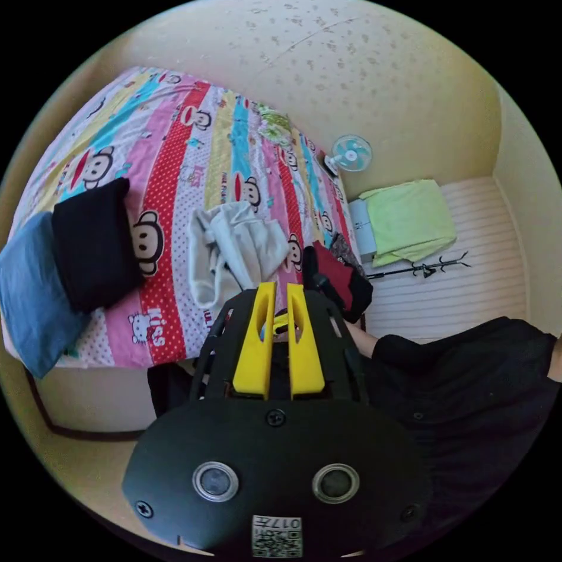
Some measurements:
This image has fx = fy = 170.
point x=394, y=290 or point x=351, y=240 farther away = point x=394, y=290
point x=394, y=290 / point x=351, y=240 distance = 137.5 centimeters
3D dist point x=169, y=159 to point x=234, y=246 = 43.0 centimeters
